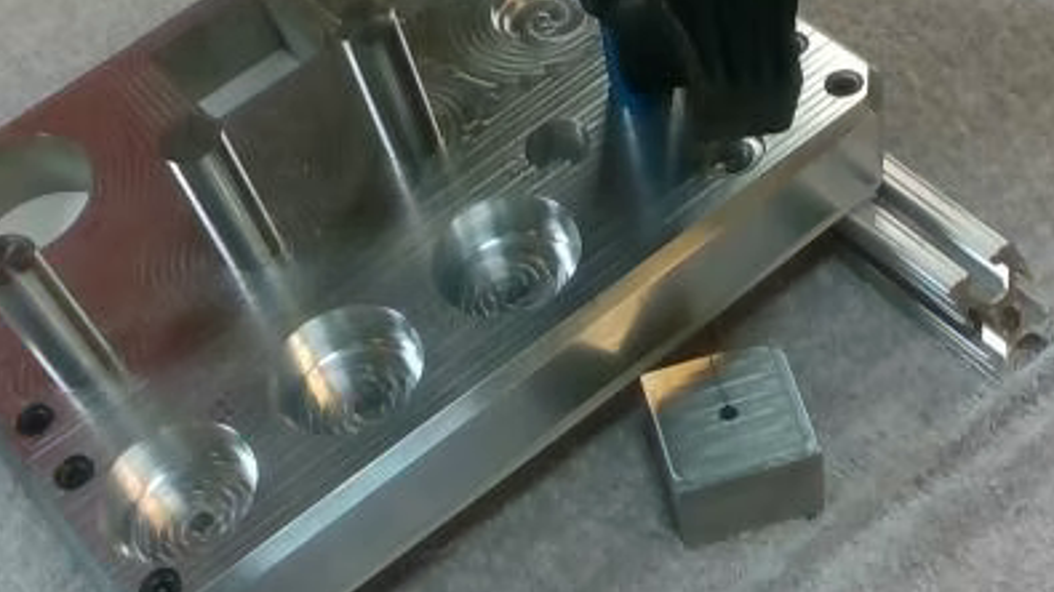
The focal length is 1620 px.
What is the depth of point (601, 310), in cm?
42.2
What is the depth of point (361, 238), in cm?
44.4
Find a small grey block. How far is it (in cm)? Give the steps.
Location: (732, 433)
Edge pixels: (715, 355), (758, 526)
Span in pixels = sqrt((758 - 715)**2 + (526 - 355)**2) = 176 px
Actual span ~ 4.7 cm
Depth = focal length * actual span / span in pixels = 1620 * 4.7 / 176 = 43.3 cm
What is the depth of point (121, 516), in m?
0.41
